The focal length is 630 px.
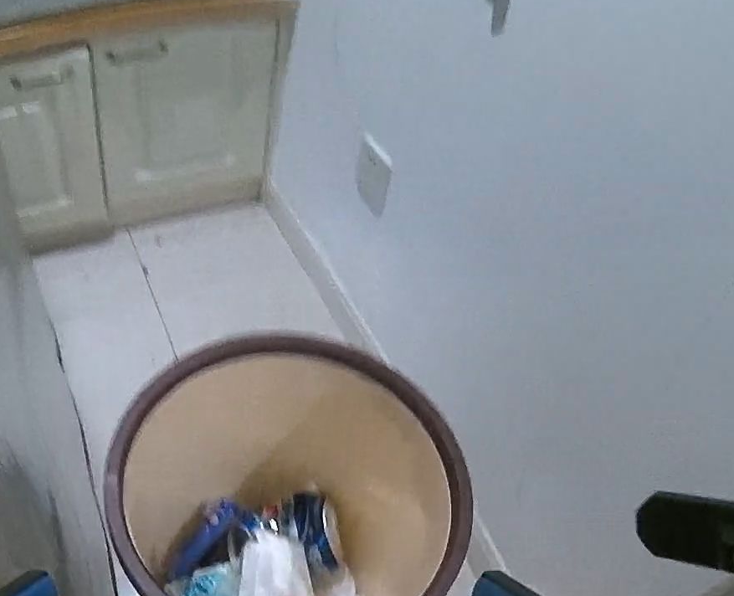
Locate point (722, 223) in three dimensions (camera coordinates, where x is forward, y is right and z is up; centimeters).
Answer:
(47.2, 30.5, 7.9)

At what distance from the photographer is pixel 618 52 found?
527 millimetres

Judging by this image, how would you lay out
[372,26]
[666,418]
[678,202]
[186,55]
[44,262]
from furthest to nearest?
[44,262]
[186,55]
[372,26]
[666,418]
[678,202]

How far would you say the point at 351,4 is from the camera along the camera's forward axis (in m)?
0.900

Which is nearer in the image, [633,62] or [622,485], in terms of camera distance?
[633,62]

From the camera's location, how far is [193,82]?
107.7cm

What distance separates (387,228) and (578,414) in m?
0.429

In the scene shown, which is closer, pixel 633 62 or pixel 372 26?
pixel 633 62

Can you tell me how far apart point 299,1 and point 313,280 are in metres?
0.545

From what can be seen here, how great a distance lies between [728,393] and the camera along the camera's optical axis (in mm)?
491

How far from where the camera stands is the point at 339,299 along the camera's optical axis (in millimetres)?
1145

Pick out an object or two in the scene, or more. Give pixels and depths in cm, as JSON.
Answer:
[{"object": "white wall", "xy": [644, 196], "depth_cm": 54.5}]

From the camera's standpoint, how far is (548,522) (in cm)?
74.9

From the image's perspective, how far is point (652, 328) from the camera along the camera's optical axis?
0.567 meters

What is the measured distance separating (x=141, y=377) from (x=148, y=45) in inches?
22.95

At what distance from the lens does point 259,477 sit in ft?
1.857

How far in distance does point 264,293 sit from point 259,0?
560 millimetres

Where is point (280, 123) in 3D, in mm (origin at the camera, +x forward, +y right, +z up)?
(1224, -162, 357)
